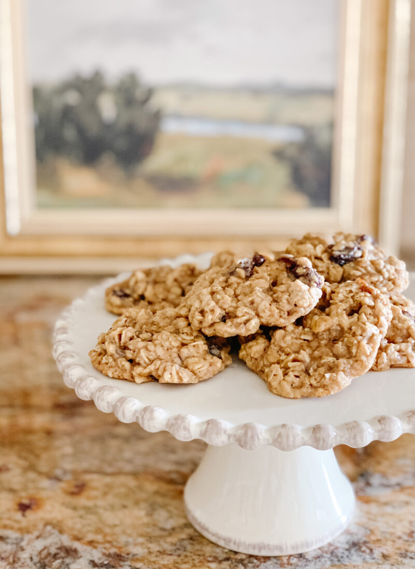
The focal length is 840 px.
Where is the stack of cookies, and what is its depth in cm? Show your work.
Position in the image: (264, 317)
Endpoints: (98, 337), (413, 305)
Size in the image = √((413 − 98)² + (337 − 305)²) = 317 px
Physical size ≈ 15.0 cm
Distance = focal length × physical size ÷ size in the image = 840 × 15.0 ÷ 317 = 39.7 cm
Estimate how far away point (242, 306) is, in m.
0.392
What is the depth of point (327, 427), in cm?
35.0
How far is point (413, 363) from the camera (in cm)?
39.2
